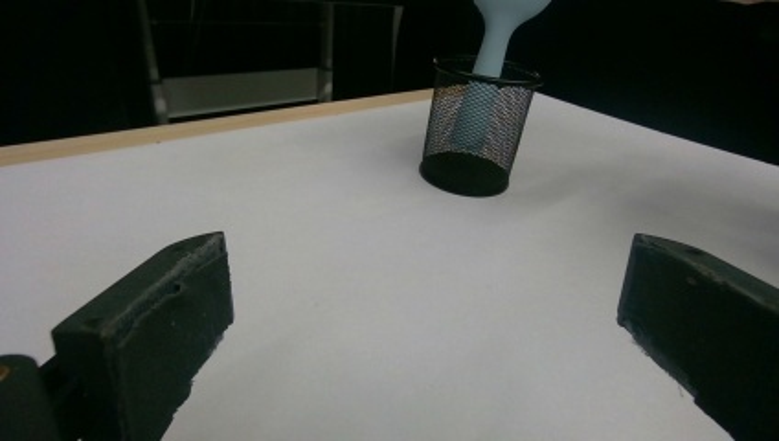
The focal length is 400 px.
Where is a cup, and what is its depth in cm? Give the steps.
Position in the image: (480, 107)
Opposite edges: (470, 196), (487, 78)
Span in pixels = √((487 - 470)² + (196 - 78)²) = 119 px
Real span ≈ 9.7 cm
Depth = focal length · real span / span in pixels = 400 · 9.7 / 119 = 32.6 cm
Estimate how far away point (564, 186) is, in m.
0.386
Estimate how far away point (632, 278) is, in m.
0.088
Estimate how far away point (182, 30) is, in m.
1.511
